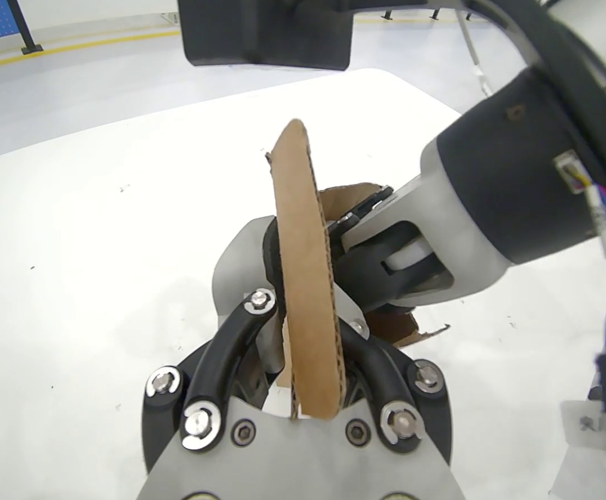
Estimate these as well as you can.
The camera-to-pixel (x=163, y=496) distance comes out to 5.1 cm.
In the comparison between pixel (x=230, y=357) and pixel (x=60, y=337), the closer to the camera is pixel (x=230, y=357).
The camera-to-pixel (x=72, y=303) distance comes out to 21.6 cm.
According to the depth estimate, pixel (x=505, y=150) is 6.7 cm from the camera.
